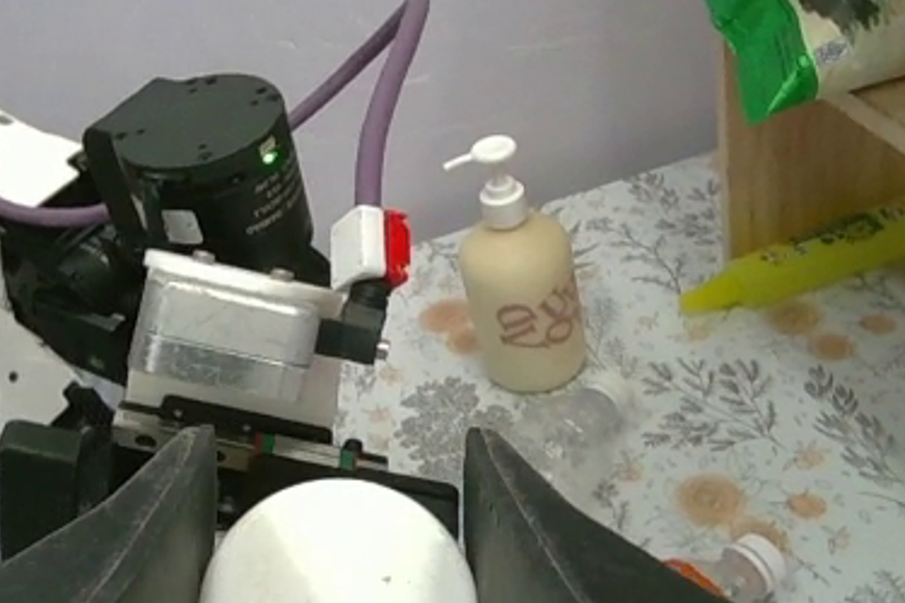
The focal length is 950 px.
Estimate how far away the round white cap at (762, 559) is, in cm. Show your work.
Real span ≈ 3.1 cm
Endpoints: (739, 537), (784, 580)
Span in pixels = sqrt((784 - 739)^2 + (580 - 537)^2) = 62 px
Depth = focal length * real span / span in pixels = 950 * 3.1 / 62 = 47.5 cm
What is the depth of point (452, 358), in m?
0.75
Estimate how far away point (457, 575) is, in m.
0.12
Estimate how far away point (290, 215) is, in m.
0.31
